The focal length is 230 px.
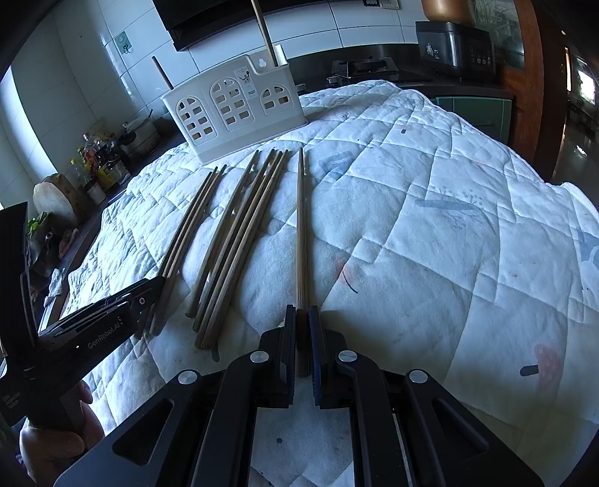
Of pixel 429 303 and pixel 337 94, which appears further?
pixel 337 94

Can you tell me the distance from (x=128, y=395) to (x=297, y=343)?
0.493 ft

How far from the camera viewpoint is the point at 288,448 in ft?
0.273

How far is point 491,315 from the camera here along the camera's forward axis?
9.2 centimetres

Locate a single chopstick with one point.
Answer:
(300, 232)

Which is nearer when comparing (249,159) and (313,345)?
(313,345)

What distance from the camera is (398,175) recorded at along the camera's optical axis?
7.25 inches

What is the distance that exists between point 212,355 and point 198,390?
2.86 inches

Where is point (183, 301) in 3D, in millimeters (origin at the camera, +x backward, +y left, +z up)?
(-165, 92, -37)

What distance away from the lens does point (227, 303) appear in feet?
0.488

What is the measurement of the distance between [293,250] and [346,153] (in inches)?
5.43

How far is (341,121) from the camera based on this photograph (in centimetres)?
29.9

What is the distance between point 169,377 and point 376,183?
22.3 cm

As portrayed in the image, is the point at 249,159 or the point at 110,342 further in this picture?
the point at 249,159

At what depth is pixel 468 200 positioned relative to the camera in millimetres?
144

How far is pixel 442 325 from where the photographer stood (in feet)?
0.332

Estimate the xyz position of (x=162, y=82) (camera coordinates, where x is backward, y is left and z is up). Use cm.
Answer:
(-72.7, 65.5, 83.3)

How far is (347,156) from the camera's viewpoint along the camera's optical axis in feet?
0.740
